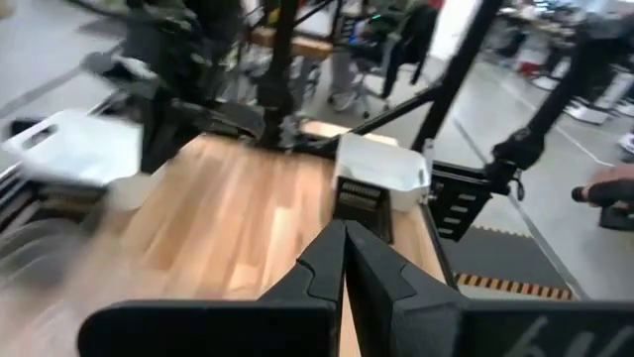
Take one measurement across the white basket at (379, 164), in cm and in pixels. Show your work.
Physical span ≈ 19.9 cm
Edge pixels: (336, 161), (428, 187)
Span in pixels = √((428 - 336)² + (187 - 161)²) = 96 px
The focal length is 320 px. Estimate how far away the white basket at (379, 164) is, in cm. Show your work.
Distance from the camera = focal length × physical span / span in pixels = 320 × 19.9 / 96 = 66.3 cm
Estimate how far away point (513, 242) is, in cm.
229.5
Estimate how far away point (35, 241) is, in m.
0.448
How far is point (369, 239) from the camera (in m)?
0.087
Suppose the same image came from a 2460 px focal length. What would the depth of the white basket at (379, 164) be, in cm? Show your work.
Distance from the camera = focal length × physical span / span in pixels = 2460 × 19.9 / 96 = 509.9 cm
